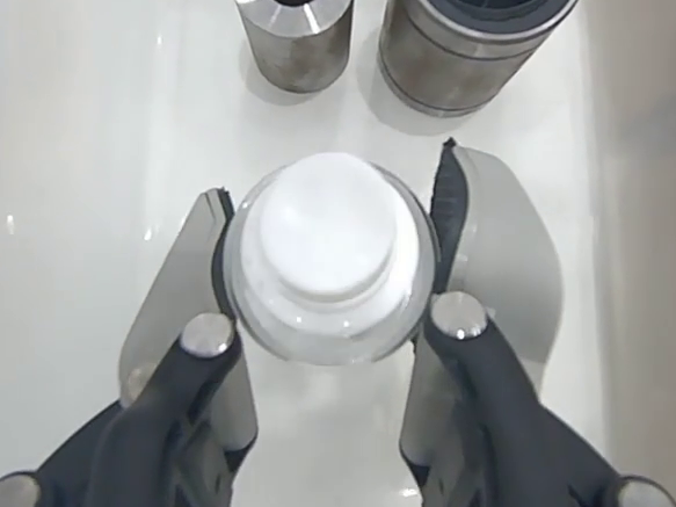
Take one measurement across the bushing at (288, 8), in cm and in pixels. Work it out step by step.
Actual size ≈ 3.4 cm
Edge pixels: (238, 8), (351, 8)
Size in the image = 351 − 238 = 113 px
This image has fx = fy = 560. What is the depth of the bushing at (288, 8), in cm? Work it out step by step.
Distance = focal length × actual size ÷ size in the image = 560 × 3.4 ÷ 113 = 16.8 cm
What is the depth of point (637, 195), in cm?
19.3
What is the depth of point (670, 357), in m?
0.171
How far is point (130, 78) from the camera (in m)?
0.213
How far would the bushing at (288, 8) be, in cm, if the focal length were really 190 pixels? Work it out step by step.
Distance = focal length × actual size ÷ size in the image = 190 × 3.4 ÷ 113 = 5.7 cm
